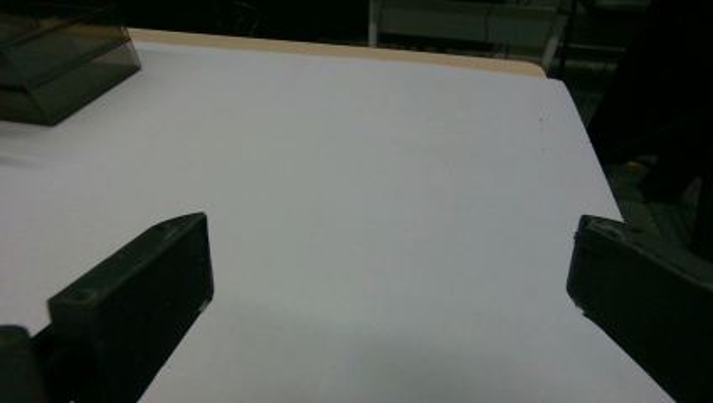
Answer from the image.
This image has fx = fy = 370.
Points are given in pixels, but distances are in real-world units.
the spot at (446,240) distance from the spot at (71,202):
10.1 inches
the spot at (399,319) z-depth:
7.4 inches
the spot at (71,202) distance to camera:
9.9 inches
